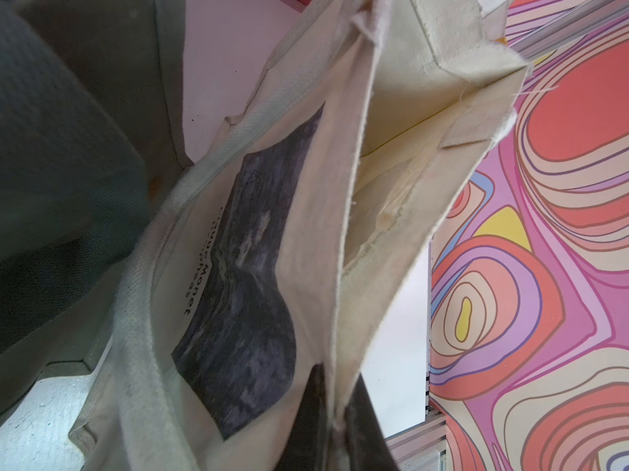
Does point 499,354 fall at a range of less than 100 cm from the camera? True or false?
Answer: True.
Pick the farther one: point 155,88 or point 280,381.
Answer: Point 155,88.
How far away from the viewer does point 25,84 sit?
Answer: 6.8 cm.
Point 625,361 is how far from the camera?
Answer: 35.8 cm.
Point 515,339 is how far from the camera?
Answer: 48.5 cm.
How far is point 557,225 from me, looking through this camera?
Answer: 44.5 cm.
